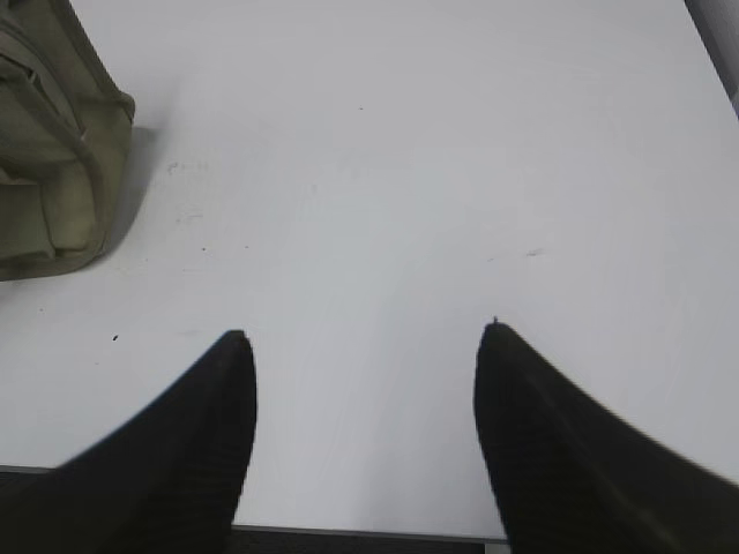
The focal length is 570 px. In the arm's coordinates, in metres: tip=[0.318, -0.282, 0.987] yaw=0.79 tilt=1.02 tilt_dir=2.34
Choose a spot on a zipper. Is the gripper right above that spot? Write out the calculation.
Zipper: at (44, 77)
Going straight down, the gripper lands at: (348, 530)
Gap right in the picture ≈ -0.177 m
Gap up in the picture ≈ 0.226 m
Picture right, in the arm's axes = (cos(yaw), sin(yaw)) = (cos(0.79), sin(0.79)) = (0.704, 0.710)
Picture up, in the arm's axes = (-sin(yaw), cos(yaw)) = (-0.710, 0.704)
Move = gap right × picture right + gap up × picture up = -0.177 × (0.704, 0.710) + 0.226 × (-0.710, 0.704) = (-0.285, 0.033) m
Goal = tip + move = (0.318, -0.282) + (-0.285, 0.033) = (0.033, -0.249) m
Distance to move = √((-0.285)² + 0.033²) = 0.287 m
Lined up (within 0.02 m)? 0.287 ≥ 0.02, so no
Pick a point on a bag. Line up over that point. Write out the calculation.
Bag: at (65, 114)
Going straight down, the gripper lands at: (348, 530)
Gap right in the picture ≈ -0.175 m
Gap up in the picture ≈ 0.224 m
Picture right, in the arm's axes = (cos(yaw), sin(yaw)) = (cos(0.79), sin(0.79)) = (0.704, 0.710)
Picture up, in the arm's axes = (-sin(yaw), cos(yaw)) = (-0.710, 0.704)
Move = gap right × picture right + gap up × picture up = -0.175 × (0.704, 0.710) + 0.224 × (-0.710, 0.704) = (-0.282, 0.033) m
Goal = tip + move = (0.318, -0.282) + (-0.282, 0.033) = (0.036, -0.249) m
Distance to move = √((-0.282)² + 0.033²) = 0.284 m
Already lined up (within 0.02 m)? 0.284 ≥ 0.02, so no
